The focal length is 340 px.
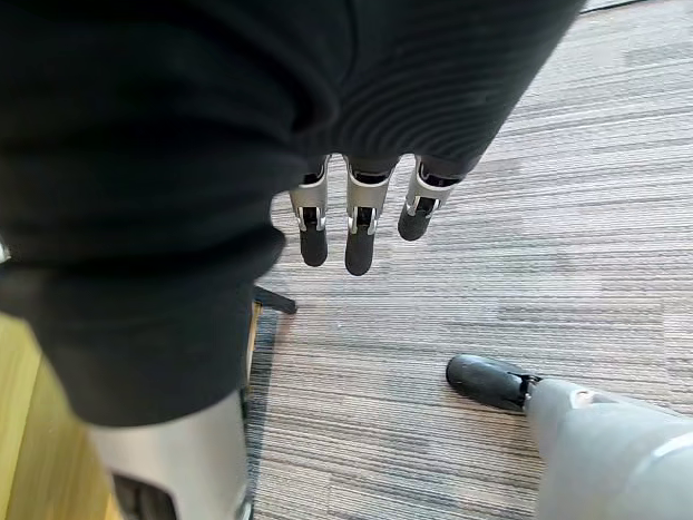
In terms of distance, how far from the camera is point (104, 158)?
0.129 ft

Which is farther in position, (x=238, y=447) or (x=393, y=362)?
(x=393, y=362)

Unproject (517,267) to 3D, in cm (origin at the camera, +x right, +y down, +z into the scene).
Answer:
(26.9, 1.3, 54.4)

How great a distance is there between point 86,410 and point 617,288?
0.61 m

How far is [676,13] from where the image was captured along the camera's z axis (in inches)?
22.37

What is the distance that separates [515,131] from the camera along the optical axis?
606 mm

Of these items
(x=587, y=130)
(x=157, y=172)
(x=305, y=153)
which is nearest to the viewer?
(x=157, y=172)

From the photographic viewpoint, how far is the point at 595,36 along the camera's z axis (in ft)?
1.99

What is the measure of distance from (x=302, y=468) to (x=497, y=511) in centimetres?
30.8

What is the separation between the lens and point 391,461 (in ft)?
1.73

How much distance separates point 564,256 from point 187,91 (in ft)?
1.97

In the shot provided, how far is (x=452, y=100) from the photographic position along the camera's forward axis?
6.3cm

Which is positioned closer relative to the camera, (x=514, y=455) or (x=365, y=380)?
(x=514, y=455)

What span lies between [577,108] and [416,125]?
0.67m

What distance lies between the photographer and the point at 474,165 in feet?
0.34

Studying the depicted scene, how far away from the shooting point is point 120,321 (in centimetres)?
4.6

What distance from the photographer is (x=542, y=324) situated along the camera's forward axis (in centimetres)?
51.2

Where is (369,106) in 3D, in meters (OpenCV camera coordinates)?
(0.004, -0.027, 0.061)

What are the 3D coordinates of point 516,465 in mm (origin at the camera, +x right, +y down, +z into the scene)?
(240, 292, 473)

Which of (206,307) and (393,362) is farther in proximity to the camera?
(393,362)

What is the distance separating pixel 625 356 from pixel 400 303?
0.32 meters

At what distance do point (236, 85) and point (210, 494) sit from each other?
68 millimetres

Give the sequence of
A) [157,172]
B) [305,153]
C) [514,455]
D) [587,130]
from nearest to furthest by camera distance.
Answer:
[157,172] → [305,153] → [514,455] → [587,130]
